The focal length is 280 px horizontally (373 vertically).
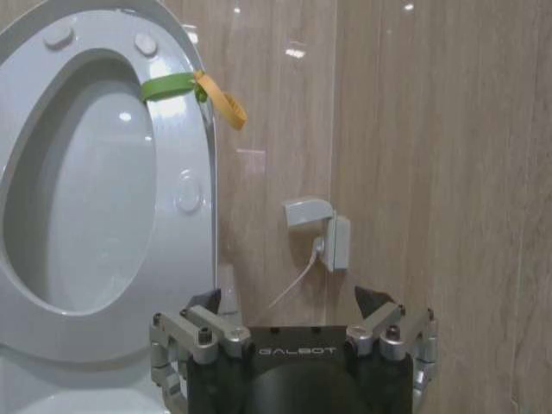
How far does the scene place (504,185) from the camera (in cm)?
31.5

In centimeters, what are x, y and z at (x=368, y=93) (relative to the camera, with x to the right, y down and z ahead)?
(20.7, -21.1, 66.7)

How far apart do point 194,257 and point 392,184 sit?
0.389 m

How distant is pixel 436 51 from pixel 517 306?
0.969ft

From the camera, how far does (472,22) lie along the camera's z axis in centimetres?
36.8

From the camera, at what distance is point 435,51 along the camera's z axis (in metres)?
0.438

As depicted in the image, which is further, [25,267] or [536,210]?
[25,267]

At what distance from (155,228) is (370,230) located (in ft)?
1.490

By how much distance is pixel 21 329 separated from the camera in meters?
0.346

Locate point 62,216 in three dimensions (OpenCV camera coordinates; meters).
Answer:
(-0.346, 0.006, 0.438)

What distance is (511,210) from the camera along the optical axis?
1.008ft

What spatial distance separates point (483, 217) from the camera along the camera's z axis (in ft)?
1.120

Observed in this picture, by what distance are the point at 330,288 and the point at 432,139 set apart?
42.4 cm

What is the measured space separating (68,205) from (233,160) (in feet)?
1.279

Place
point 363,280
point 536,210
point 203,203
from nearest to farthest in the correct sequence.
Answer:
point 536,210
point 203,203
point 363,280

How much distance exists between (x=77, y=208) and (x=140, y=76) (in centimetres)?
18.7

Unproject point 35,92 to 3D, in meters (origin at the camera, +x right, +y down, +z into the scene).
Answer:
(-0.367, -0.133, 0.414)

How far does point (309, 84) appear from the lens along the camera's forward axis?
31.02 inches

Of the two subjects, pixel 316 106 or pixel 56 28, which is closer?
pixel 56 28

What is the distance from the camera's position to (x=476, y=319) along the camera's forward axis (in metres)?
0.348

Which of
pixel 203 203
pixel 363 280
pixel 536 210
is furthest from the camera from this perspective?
pixel 363 280

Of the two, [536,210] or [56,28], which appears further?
[56,28]

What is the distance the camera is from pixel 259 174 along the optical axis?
764 mm
